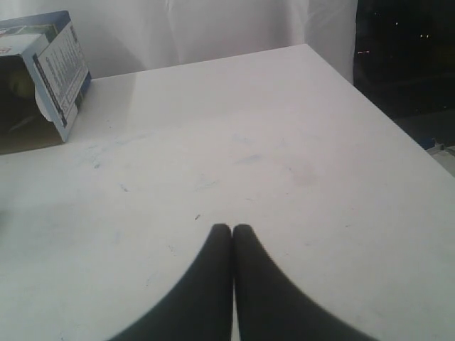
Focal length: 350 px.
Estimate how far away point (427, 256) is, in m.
0.292
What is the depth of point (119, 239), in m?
0.333
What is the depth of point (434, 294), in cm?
26.4
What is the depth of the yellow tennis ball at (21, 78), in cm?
44.7
